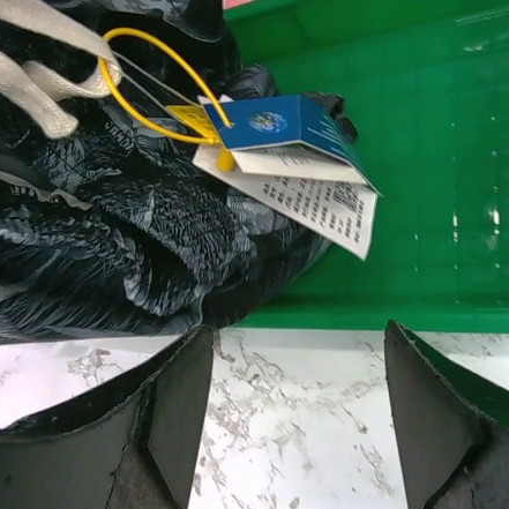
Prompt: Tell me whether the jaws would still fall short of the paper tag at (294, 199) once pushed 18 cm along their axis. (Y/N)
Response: N.

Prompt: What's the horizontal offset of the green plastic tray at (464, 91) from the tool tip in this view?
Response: 12.0 cm to the right to line up with the green plastic tray.

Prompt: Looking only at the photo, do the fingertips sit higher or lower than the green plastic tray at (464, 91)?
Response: In the photo, the fingertips appear lower than the green plastic tray at (464, 91).

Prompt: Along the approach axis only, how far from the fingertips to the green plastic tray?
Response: Estimated 23.4 cm.

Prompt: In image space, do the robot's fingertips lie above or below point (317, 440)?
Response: The robot's fingertips appear above point (317, 440) in the photo.

